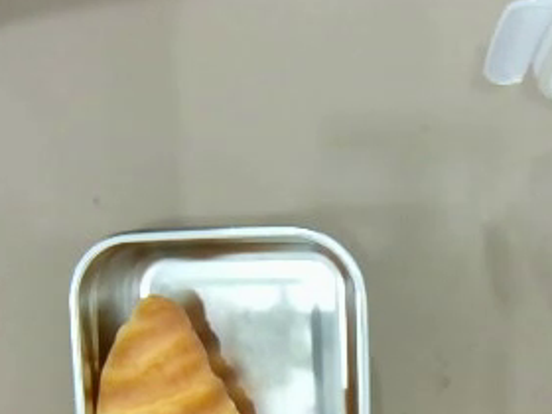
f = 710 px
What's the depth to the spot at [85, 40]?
approx. 36.2 centimetres

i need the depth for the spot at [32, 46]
approx. 36.7 centimetres

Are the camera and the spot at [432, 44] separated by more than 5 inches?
yes

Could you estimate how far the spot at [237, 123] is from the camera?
approx. 34.8 centimetres

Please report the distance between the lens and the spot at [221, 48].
approx. 35.1 centimetres

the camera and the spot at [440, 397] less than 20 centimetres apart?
no

